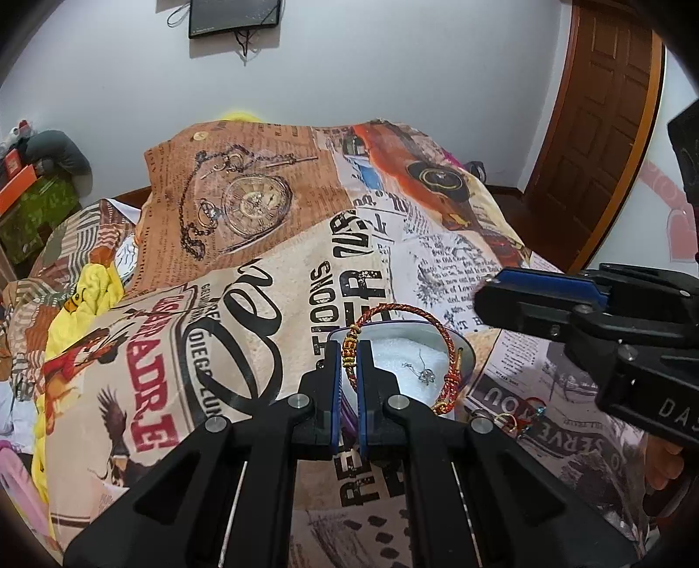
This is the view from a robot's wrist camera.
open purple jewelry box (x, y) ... (x=467, y=354)
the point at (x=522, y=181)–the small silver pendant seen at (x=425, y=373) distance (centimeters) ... 230
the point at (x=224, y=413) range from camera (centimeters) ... 16
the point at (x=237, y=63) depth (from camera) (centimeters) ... 82
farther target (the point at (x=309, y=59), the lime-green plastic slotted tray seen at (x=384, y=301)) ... not visible
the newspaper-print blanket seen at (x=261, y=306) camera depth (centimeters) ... 24
